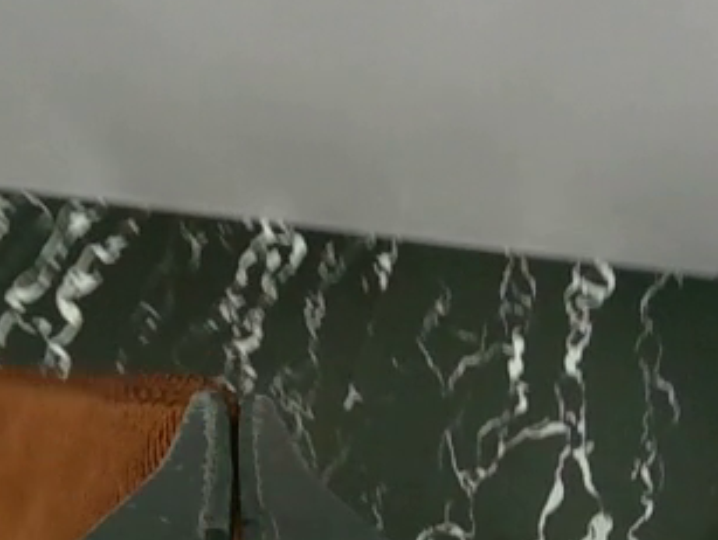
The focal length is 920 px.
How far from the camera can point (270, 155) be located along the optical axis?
2.033ft

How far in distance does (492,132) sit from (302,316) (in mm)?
171

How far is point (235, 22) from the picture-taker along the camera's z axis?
0.533m

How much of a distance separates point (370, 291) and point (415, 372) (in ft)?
0.235

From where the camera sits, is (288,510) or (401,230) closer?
(288,510)

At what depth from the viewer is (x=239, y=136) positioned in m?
0.612

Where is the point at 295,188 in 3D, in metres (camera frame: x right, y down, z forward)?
(-0.045, -0.057, 0.639)

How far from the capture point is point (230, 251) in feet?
2.152

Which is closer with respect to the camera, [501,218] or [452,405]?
[452,405]

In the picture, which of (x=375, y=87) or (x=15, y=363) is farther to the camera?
(x=15, y=363)

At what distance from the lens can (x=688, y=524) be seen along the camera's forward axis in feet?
1.646

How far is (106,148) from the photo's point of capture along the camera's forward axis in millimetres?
655

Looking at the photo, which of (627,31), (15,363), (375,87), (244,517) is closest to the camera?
(244,517)

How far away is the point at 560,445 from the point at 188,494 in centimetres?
46.4

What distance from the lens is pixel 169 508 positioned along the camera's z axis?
0.094 meters

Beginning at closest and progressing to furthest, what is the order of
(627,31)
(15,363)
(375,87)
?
(627,31)
(375,87)
(15,363)

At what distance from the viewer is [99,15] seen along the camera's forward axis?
55.3 centimetres

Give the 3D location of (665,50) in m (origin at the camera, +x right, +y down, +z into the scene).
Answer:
(0.152, -0.110, 0.484)

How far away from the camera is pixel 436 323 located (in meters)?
0.599

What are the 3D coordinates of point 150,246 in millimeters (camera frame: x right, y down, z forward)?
(-154, -17, 667)

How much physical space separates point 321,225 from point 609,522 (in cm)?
28.1

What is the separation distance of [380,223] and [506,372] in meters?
0.142

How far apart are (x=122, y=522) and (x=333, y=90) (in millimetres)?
487
